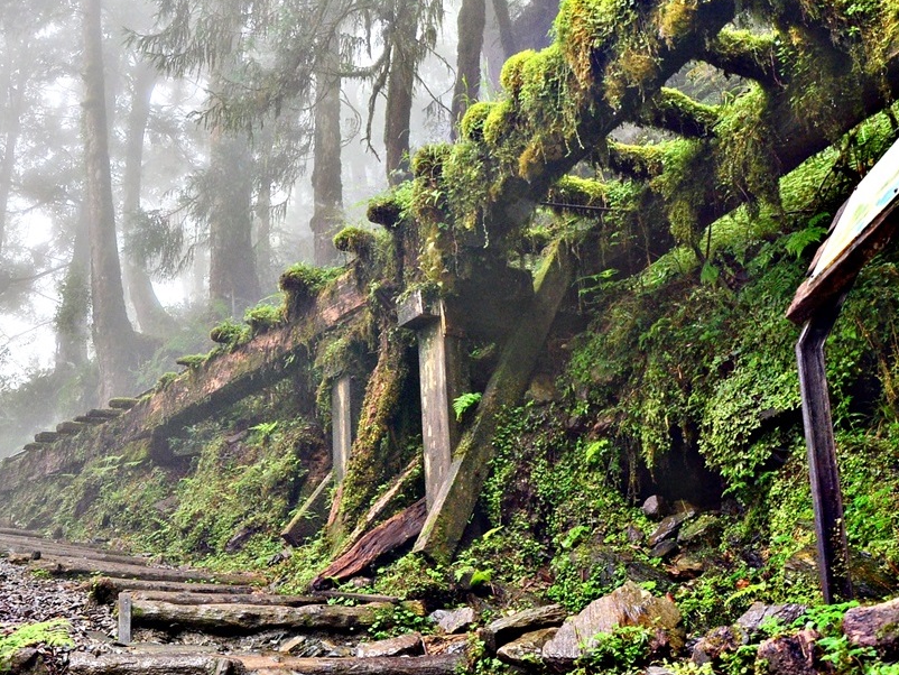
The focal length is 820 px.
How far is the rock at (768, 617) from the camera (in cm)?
375.6
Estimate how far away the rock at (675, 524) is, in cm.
532.8
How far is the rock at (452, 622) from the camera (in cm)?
516.0
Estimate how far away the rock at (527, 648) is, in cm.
424.2
